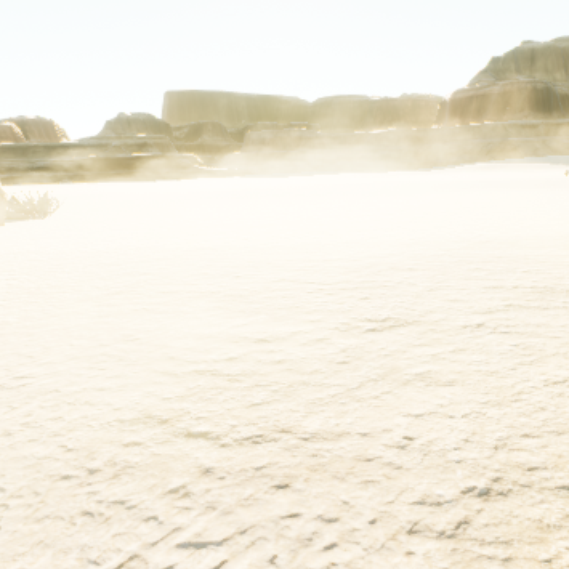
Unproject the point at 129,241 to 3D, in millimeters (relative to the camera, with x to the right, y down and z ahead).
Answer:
(-3166, -845, 11467)

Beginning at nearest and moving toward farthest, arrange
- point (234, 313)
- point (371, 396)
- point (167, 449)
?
point (167, 449) → point (371, 396) → point (234, 313)

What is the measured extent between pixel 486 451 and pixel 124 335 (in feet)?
10.9

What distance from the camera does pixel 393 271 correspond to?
6627 millimetres

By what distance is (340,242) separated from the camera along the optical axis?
954 cm

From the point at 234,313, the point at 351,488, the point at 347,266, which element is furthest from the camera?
the point at 347,266

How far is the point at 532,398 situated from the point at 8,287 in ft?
21.6

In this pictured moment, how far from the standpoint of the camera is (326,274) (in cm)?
669

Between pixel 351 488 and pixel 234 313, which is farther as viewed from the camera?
pixel 234 313

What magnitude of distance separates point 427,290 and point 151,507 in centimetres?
404

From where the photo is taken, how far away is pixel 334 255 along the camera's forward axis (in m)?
8.16

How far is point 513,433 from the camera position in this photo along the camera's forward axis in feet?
7.90

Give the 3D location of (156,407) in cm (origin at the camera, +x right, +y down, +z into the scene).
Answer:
(-74, 74, 311)

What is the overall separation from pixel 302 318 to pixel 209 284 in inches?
82.5

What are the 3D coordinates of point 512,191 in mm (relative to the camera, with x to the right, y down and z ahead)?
(10914, -4386, 23623)

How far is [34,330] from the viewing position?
4.98m

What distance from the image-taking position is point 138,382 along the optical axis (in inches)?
139

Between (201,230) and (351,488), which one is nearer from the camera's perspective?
(351,488)

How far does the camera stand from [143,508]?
214cm

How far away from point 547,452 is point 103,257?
839 cm

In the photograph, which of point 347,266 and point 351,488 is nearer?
point 351,488

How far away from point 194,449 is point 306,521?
84cm

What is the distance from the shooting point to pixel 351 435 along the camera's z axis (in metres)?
2.56
